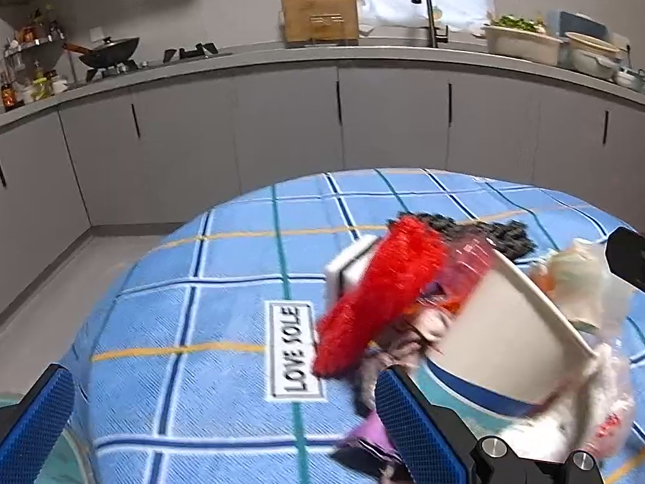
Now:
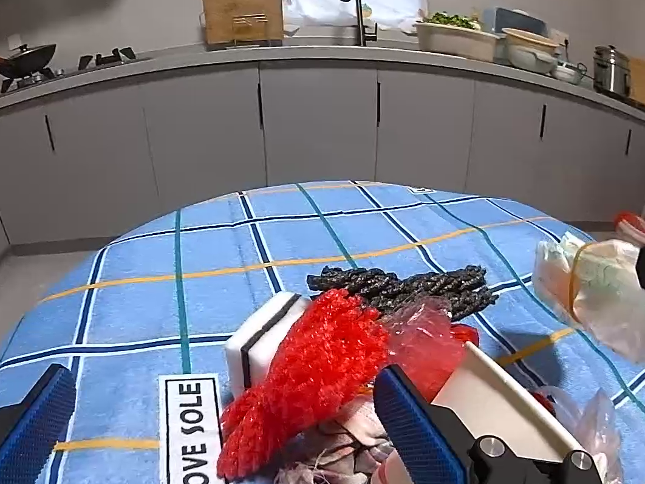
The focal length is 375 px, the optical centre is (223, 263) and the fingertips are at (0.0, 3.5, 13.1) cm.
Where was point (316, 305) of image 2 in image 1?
[395, 227]
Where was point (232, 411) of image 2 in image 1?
[326, 317]
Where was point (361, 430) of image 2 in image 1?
[425, 328]
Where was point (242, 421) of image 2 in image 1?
[334, 322]
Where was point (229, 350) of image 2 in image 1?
[328, 272]
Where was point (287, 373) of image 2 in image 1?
[372, 278]
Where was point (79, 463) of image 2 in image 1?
[196, 360]
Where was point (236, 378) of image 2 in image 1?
[332, 291]
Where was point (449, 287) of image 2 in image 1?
[496, 234]
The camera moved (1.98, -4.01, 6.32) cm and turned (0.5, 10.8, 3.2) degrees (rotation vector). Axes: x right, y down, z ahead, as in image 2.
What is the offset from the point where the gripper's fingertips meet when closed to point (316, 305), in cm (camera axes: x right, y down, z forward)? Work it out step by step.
Match in image 1: (395, 227)
Lens distortion: too large to triangulate
Depth ≈ 14.2 cm
Right of the camera = (x − centre x) × depth / focal length = (316 − 223) × 14.2 / 375 = 3.5 cm
Down from the camera = (y − centre y) × depth / focal length = (305 − 263) × 14.2 / 375 = 1.6 cm
From the fingertips = (right, down, depth) − fingertips = (3.5, 1.6, 14.2) − (0.0, 3.5, 13.1) = (3.5, -1.9, 1.1) cm
Would the fingertips close on that exact spot? no
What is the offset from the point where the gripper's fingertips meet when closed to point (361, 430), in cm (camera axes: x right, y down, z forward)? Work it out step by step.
Match in image 1: (425, 328)
Lens distortion: too large to triangulate
Depth ≈ 14.0 cm
Right of the camera ≈ 5.8 cm
Down from the camera ≈ 7.1 cm
From the fingertips = (right, down, depth) − fingertips = (5.8, 7.1, 14.0) − (0.0, 3.5, 13.1) = (5.8, 3.6, 0.9) cm
Would the fingertips close on that exact spot? no
